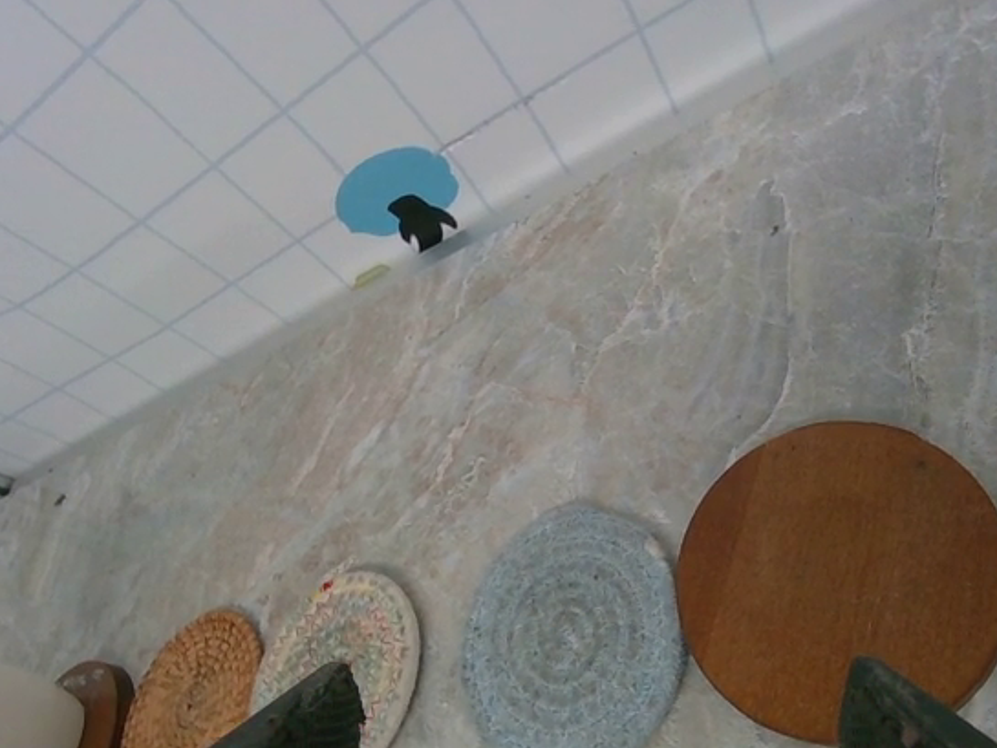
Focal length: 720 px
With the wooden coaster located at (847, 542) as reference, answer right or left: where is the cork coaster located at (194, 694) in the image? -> Left.
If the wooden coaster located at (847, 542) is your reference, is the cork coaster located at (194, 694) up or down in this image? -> Down.
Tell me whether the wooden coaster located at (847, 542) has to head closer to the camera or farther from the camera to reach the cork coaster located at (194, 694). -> Farther.
